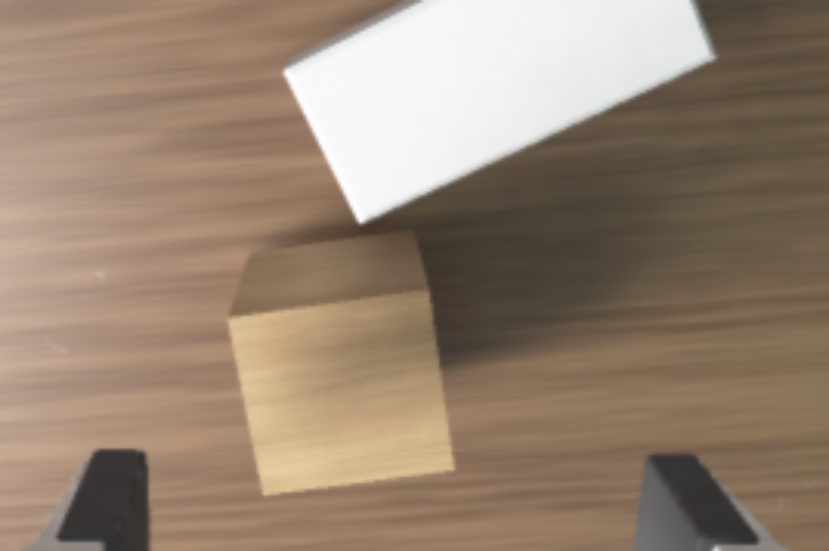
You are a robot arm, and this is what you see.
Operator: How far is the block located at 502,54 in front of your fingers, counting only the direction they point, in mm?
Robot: 31
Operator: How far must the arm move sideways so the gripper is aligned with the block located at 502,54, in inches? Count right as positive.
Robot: 0.8
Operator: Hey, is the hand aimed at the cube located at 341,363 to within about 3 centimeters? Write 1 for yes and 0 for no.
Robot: 1
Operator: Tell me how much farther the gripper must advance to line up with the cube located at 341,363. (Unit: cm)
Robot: 2.1
